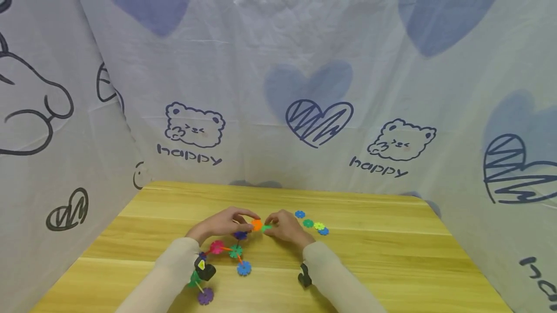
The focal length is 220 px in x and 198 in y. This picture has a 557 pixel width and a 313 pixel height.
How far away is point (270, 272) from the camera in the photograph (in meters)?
0.523

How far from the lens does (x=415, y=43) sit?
49.6cm

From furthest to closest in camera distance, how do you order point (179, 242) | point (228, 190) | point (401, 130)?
1. point (228, 190)
2. point (401, 130)
3. point (179, 242)

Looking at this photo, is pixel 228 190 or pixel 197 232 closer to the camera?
pixel 197 232

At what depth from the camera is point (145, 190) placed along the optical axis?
29.21 inches

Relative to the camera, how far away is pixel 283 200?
75.2 cm

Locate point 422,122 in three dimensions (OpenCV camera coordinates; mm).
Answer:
(406, -110, 626)

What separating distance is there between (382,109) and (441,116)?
0.550ft

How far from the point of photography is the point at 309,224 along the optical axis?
0.664 meters

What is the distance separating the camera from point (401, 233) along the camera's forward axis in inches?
25.59

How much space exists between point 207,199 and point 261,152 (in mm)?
255

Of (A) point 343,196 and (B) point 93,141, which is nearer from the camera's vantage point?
(B) point 93,141

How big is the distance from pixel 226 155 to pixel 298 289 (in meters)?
0.458

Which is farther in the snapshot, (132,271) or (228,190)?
(228,190)

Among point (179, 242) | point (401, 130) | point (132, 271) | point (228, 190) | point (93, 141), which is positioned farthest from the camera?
point (228, 190)

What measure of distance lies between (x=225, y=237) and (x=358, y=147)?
1.591 feet

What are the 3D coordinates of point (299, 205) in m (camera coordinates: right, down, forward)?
(0.065, 0.182, 0.732)

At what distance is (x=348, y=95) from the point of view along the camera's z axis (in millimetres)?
579

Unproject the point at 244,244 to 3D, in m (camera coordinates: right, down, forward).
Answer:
(-0.097, 0.261, 0.590)

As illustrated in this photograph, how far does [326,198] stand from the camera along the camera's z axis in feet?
2.526

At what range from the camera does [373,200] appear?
77.1 centimetres

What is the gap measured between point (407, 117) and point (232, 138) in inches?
20.11

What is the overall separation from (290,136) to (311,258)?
365 millimetres
